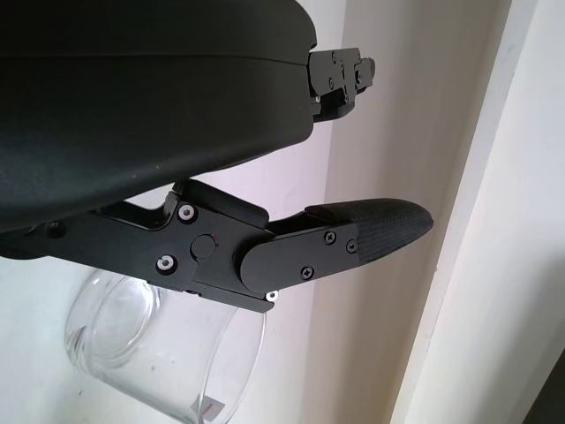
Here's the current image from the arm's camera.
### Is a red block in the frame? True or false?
false

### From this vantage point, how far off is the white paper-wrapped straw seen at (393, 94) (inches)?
I'd need a view that shows the white paper-wrapped straw, and this one doesn't.

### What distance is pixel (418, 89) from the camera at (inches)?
The depth of pixel (418, 89) is 8.8 inches.

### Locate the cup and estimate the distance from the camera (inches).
(150, 344), 5.3 inches

